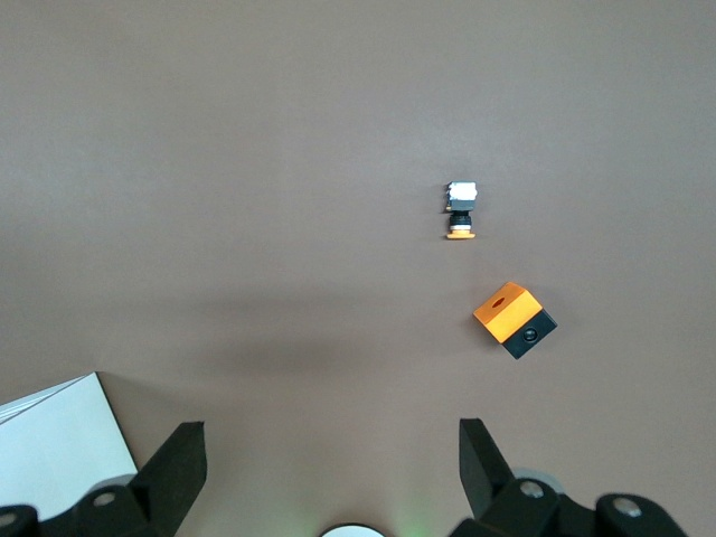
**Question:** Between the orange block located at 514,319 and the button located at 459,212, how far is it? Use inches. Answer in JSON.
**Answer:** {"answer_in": 6.5}

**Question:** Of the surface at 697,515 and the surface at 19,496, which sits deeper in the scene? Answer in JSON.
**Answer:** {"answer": "surface at 697,515"}

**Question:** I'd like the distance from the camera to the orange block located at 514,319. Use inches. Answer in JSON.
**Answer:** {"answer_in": 22.2}

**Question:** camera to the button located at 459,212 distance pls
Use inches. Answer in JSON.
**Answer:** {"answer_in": 24.0}

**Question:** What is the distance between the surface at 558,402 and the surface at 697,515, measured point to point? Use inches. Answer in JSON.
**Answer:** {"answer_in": 11.4}

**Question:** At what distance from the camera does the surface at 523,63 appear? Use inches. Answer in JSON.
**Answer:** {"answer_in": 23.3}

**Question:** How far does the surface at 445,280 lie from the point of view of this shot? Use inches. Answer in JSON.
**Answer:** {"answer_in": 25.1}

